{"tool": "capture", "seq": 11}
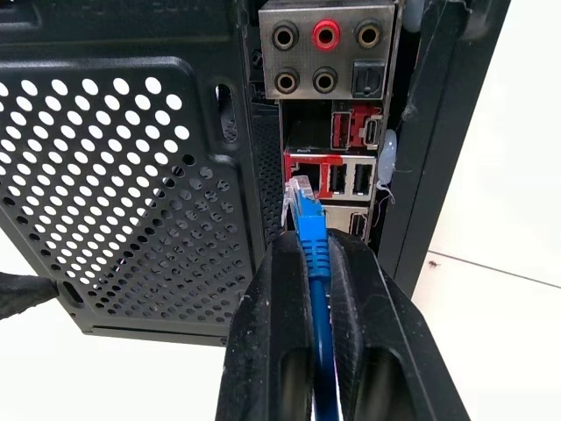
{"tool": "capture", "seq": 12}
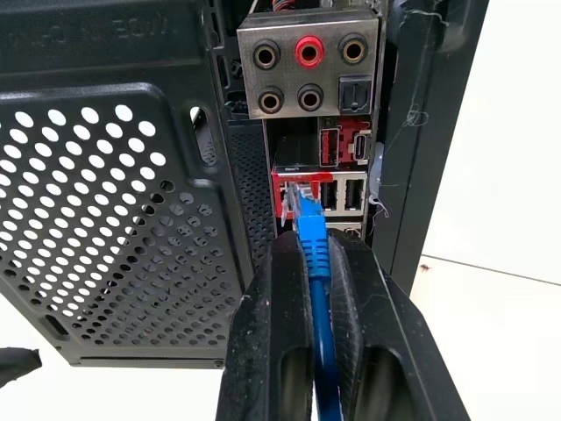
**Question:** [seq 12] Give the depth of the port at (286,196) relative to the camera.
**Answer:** 12.6 cm.

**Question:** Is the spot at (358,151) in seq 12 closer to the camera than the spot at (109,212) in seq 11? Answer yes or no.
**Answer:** Yes.

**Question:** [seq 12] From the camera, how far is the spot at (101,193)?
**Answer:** 12.4 cm.

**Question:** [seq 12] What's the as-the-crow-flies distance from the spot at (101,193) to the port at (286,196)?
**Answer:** 6.7 cm.

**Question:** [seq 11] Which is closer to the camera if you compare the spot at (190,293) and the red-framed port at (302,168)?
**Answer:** The red-framed port at (302,168).

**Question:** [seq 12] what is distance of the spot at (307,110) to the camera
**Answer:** 10.5 cm.

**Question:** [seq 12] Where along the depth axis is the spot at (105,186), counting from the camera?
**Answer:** 12.2 cm.

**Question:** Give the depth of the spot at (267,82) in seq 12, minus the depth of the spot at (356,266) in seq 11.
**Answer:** 2.9 cm.

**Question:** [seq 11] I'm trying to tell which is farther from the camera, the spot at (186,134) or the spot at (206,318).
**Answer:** The spot at (206,318).

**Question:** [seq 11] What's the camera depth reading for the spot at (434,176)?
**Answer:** 12.1 cm.

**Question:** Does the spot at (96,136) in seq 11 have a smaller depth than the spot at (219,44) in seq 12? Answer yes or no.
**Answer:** No.

